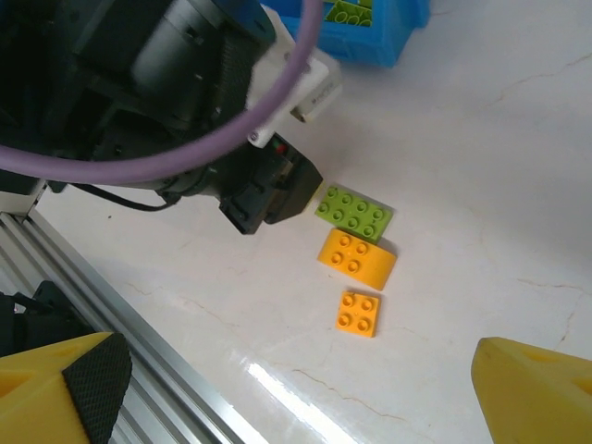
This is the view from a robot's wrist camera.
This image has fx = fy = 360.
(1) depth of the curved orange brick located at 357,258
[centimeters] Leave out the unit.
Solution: 30
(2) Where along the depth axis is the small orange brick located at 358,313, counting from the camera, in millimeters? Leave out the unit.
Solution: 295
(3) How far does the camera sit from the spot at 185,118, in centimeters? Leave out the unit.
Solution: 16
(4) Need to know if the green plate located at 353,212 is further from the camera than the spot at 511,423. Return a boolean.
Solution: True
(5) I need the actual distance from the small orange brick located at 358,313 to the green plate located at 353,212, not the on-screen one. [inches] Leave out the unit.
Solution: 3
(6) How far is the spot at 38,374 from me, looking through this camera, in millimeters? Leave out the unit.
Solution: 69
